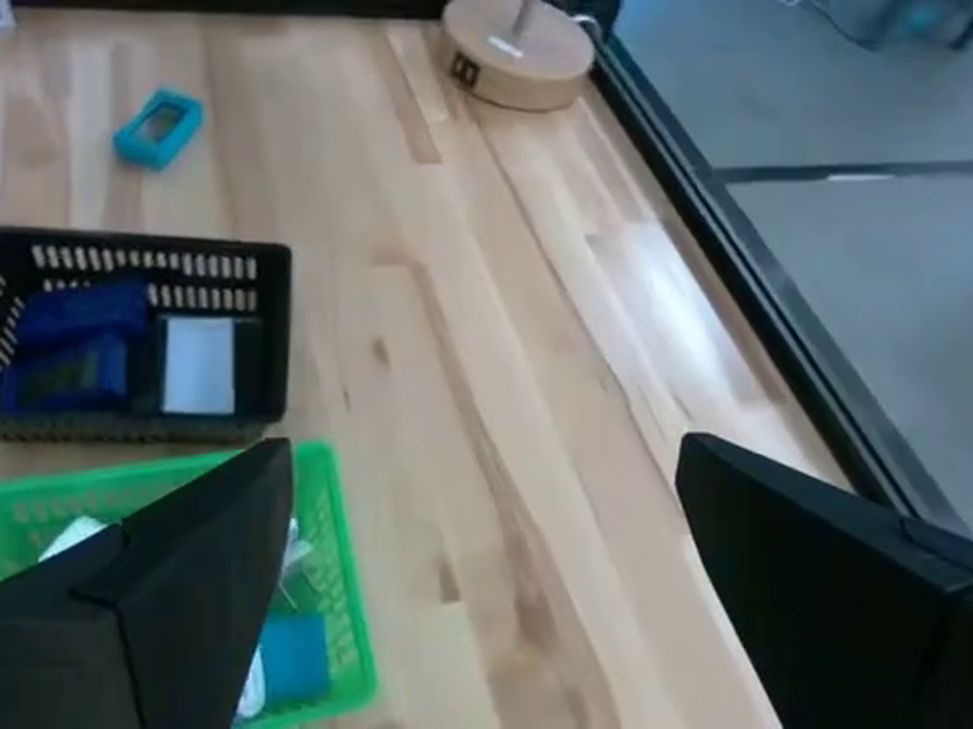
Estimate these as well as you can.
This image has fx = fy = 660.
Q: What is the current distance between the fingertips and the white block at pixel <201, 365> (centimetres)?
A: 28.5 centimetres
Q: Along the approach vector, what's the offset from the TCP to the green basket at pixel <35, 519> (centimetres)?
A: 14.5 centimetres
Q: What's the sideways correction so the jaws line up with the green basket at pixel <35, 519> (centimetres)?
A: left: 18.6 centimetres
